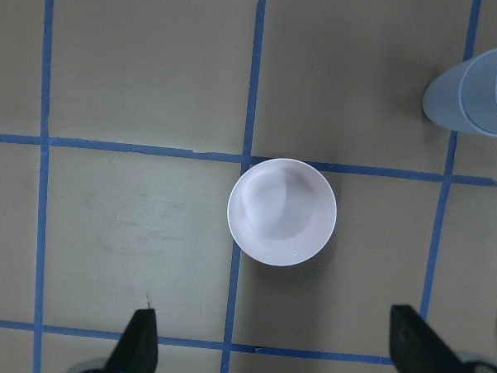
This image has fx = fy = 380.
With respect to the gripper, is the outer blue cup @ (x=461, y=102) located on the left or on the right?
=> right
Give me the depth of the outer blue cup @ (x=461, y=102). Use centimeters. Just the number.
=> 34.3
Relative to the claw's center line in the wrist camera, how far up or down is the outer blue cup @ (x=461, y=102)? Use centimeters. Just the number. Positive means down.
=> -10.5
